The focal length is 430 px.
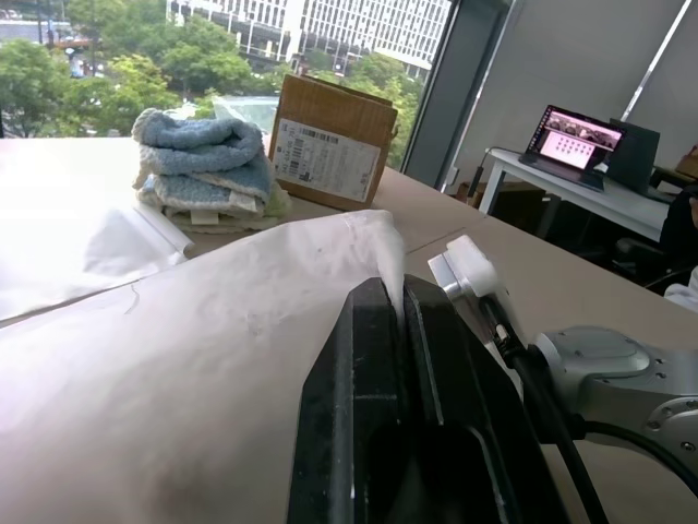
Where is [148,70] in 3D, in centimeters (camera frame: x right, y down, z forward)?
(-49.4, -48.1, 104.4)

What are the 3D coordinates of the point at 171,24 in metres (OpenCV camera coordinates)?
(-0.431, -0.584, 1.025)

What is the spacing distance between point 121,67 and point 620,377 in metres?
1.179

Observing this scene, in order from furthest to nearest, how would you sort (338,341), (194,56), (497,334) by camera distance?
1. (194,56)
2. (497,334)
3. (338,341)

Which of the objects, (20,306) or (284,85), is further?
(284,85)

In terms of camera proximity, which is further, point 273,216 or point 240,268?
point 273,216

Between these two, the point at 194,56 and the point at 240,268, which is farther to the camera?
the point at 194,56

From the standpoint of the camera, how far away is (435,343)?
2.68 inches

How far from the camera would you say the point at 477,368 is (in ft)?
0.215

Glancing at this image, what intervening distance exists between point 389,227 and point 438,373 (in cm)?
5.6

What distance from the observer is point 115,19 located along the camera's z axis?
3.147 feet

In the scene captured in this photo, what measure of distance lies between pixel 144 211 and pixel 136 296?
269 millimetres

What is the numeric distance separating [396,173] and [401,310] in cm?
71.5

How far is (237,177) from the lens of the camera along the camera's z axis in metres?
0.371

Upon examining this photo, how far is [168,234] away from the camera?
33.6 cm

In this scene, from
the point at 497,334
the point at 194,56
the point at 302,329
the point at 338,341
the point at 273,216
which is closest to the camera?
the point at 338,341

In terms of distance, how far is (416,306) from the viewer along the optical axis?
0.077 m

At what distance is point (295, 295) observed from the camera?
107 millimetres

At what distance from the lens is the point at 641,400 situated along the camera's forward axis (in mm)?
197

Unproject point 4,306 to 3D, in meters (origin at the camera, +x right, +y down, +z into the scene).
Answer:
(-0.187, 0.022, 0.230)

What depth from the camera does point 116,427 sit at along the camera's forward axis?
0.078 metres

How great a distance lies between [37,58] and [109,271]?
3.069 ft

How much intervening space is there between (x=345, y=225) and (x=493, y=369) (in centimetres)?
7.0
